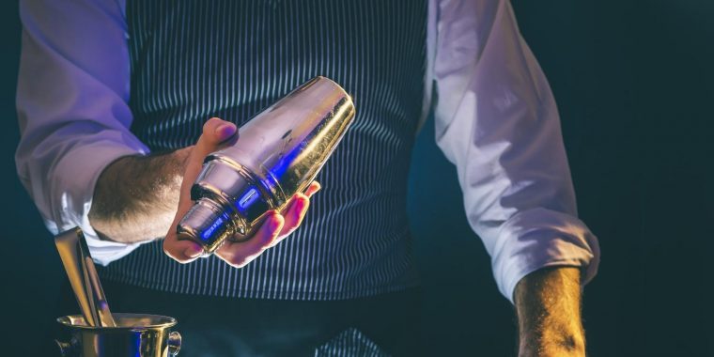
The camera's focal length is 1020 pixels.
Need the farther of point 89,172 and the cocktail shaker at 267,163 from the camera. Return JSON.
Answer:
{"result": "point 89,172"}
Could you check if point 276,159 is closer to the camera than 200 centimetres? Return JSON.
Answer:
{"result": true}
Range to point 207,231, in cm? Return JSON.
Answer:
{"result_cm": 96.1}
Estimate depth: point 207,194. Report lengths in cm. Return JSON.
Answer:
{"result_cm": 98.3}
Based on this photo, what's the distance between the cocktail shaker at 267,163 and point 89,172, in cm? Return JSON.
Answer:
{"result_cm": 51.5}
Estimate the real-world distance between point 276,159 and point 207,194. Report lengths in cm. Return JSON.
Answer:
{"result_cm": 7.5}
